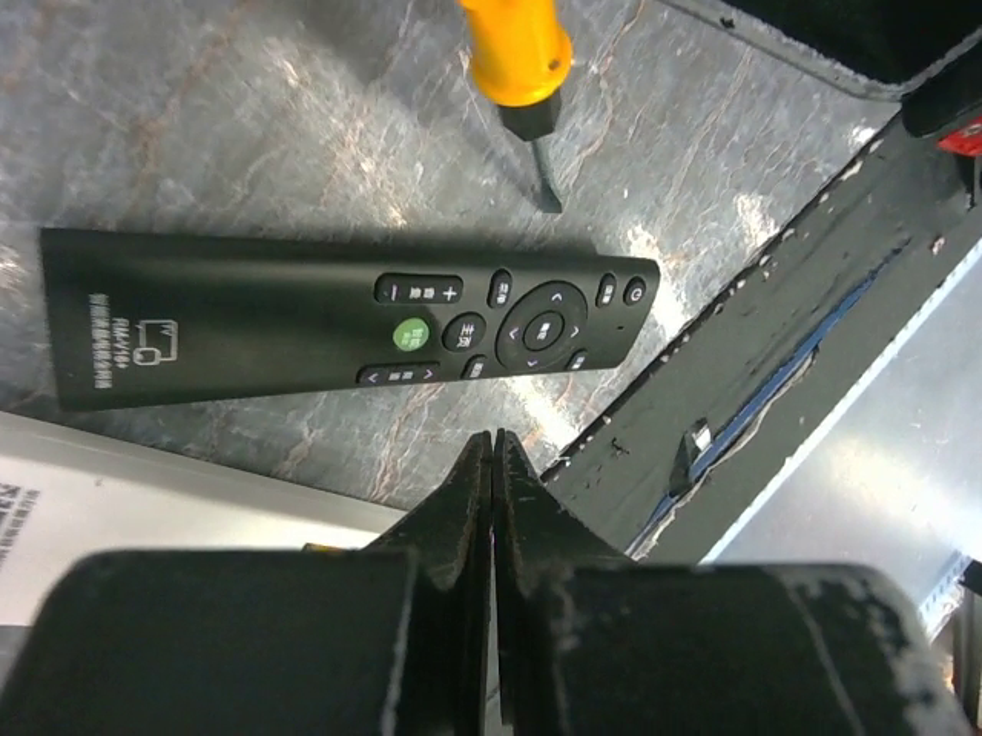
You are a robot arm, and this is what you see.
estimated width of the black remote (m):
0.04
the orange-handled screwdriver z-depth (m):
0.10
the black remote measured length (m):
0.15
